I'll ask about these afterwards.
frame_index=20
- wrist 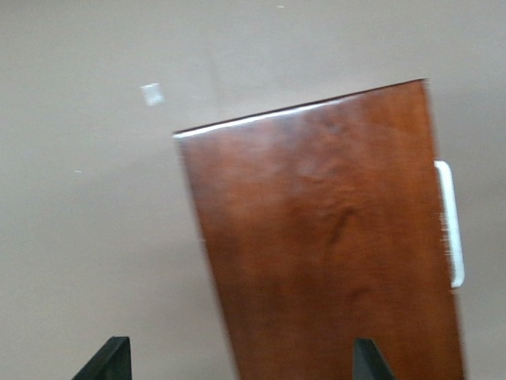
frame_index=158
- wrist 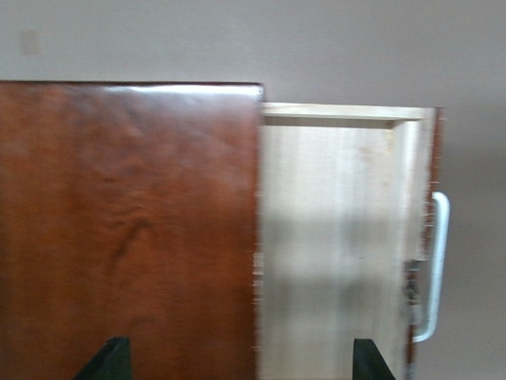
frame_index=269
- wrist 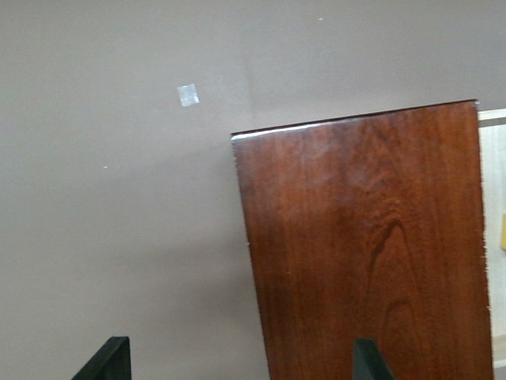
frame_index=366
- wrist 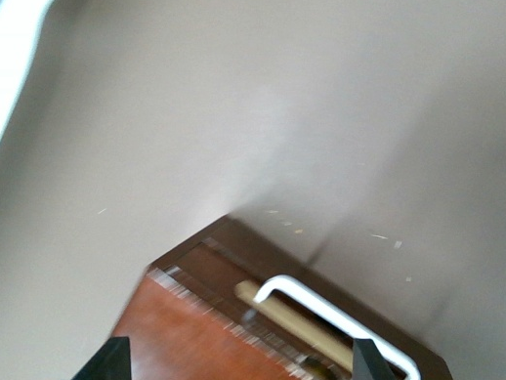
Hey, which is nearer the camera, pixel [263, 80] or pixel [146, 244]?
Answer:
pixel [263, 80]
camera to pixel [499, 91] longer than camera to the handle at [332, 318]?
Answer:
yes
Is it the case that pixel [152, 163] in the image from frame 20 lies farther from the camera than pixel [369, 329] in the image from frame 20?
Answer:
yes
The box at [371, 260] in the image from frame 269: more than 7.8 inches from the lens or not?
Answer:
yes
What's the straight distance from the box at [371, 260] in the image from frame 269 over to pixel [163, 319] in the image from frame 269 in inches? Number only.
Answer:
14.6
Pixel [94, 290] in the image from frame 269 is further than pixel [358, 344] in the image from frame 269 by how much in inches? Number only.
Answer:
18.4
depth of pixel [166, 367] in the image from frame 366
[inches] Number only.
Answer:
12.6
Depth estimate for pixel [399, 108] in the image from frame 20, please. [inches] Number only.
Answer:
14.8
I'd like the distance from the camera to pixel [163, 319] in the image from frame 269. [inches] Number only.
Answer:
24.0
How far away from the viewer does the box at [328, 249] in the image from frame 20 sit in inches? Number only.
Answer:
15.5
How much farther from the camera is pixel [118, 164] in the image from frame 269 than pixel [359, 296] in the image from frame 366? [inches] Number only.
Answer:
3.9
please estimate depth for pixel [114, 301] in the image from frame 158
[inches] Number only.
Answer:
13.3
